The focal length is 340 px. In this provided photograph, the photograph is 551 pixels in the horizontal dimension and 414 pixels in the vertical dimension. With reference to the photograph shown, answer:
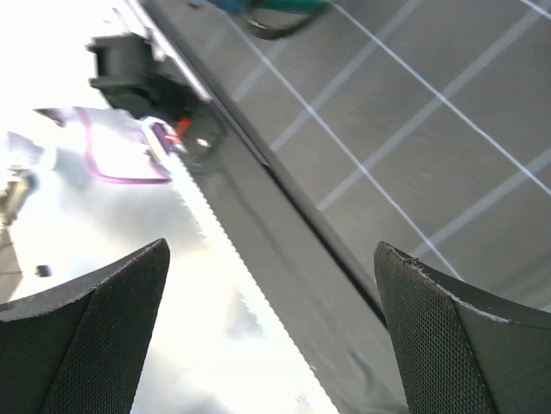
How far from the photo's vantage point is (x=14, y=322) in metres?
0.062

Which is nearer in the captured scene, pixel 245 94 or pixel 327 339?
pixel 327 339

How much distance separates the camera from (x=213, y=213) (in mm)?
491

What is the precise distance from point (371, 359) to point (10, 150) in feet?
2.398

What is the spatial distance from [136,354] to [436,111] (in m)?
0.353

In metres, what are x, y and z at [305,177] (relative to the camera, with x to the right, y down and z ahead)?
(0.037, -0.037, 0.425)

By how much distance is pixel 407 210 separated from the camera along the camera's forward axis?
1.180 ft

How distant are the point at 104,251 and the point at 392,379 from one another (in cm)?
51.9

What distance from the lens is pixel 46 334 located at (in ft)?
0.231

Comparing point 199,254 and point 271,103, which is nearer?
point 271,103

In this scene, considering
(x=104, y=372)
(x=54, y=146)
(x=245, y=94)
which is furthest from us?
(x=54, y=146)

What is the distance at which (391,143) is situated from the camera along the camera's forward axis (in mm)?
373

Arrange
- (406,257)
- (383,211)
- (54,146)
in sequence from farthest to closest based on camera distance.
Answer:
1. (54,146)
2. (383,211)
3. (406,257)

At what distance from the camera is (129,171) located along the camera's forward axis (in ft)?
1.959

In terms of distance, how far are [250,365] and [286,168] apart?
0.859 ft

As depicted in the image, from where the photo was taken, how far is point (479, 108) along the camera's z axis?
1.087 ft

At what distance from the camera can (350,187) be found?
1.291 feet

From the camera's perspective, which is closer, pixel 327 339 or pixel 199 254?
pixel 327 339

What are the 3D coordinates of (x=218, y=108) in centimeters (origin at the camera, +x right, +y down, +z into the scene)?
(-8.5, -14.7, 50.5)

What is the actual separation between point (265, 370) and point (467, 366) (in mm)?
396

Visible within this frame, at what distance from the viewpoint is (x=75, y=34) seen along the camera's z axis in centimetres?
65.9

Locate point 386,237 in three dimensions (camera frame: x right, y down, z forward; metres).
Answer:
(0.121, 0.033, 0.369)

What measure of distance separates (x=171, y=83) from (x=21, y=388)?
48.2 centimetres
